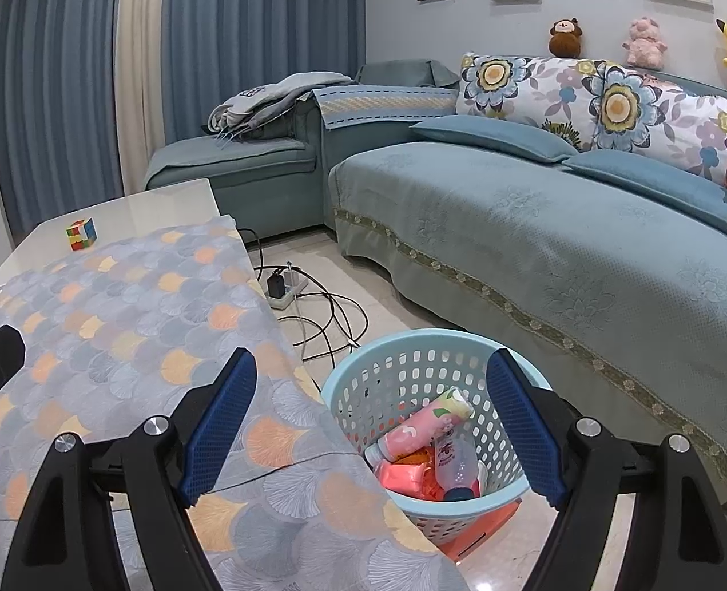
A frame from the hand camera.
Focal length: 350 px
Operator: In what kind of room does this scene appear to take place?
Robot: The scene appears to take place in a living room.
Operator: How far off is the pink tube near column 421, row 427 from whoever took this picture? (in centimetres) Answer in JSON.
Robot: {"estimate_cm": 46.3}
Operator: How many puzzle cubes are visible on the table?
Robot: One puzzle cube.
Operator: please estimate depth for the power strip near column 290, row 292
(in centimetres) Answer in JSON.
Robot: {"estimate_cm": 112.9}
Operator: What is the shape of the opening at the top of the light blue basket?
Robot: The opening at the top of the basket is round.
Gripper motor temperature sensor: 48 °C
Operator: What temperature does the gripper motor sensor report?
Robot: 48 °C
